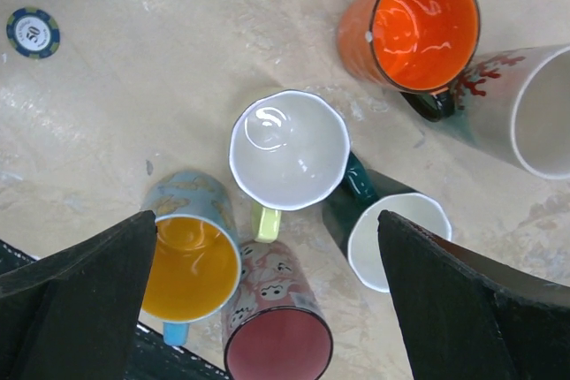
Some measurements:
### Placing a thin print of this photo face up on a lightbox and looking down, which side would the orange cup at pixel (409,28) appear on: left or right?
right

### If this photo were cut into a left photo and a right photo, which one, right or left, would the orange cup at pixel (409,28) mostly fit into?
right

